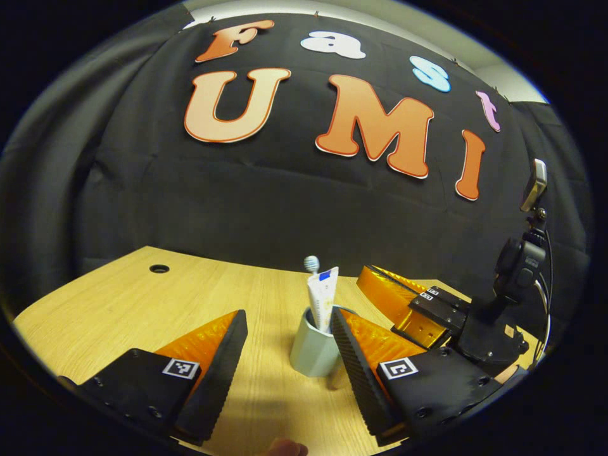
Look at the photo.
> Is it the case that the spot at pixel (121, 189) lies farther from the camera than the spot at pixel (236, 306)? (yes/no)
Yes.
